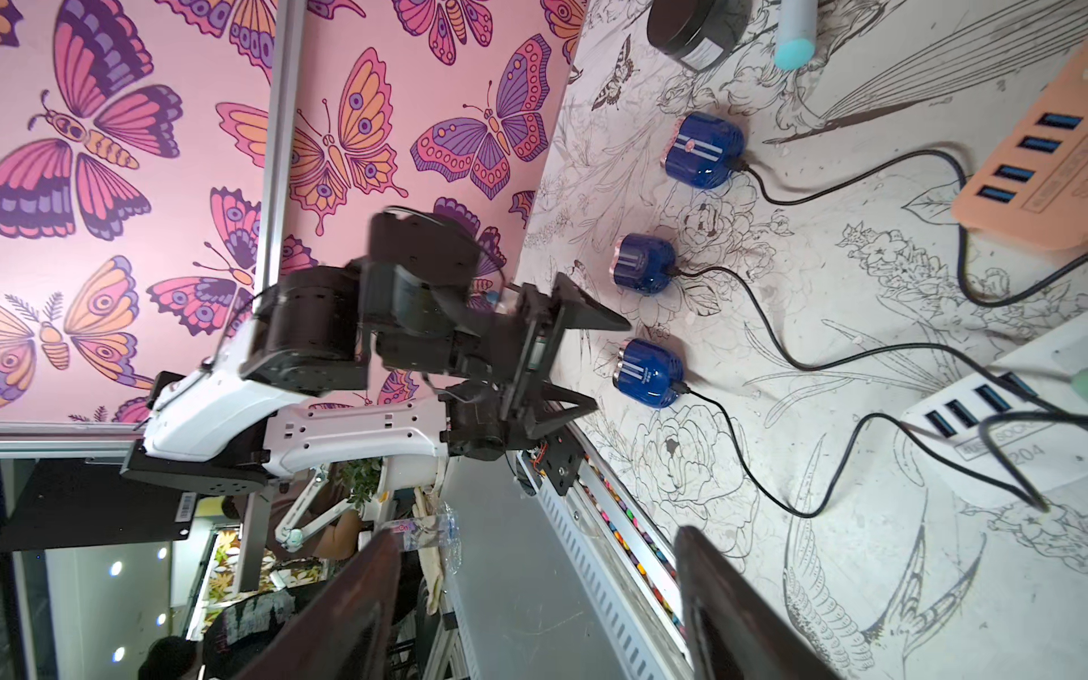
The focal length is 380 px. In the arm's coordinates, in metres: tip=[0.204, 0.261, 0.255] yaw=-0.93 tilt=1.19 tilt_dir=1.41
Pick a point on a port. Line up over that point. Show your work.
Port: pixel (987, 392)
Spot straight below the gripper: (920, 494)
Gap right in the picture ~ 0.041 m
Gap up in the picture ~ 0.047 m
Picture right, in the arm's axes = (cos(yaw), sin(yaw)) = (cos(-0.93), sin(-0.93)) = (0.598, -0.802)
Picture up, in the arm's axes = (-sin(yaw), cos(yaw)) = (0.802, 0.598)
Move = gap right * picture right + gap up * picture up = 0.041 * (0.598, -0.802) + 0.047 * (0.802, 0.598) = (0.062, -0.005) m
New position = tip + move = (0.204, 0.261) + (0.062, -0.005) = (0.266, 0.256) m
Distance to move = sqrt(0.062**2 + (-0.005)**2) = 0.062 m
Lined up to begin with (within 0.02 m)? 0.062 >= 0.02, so no
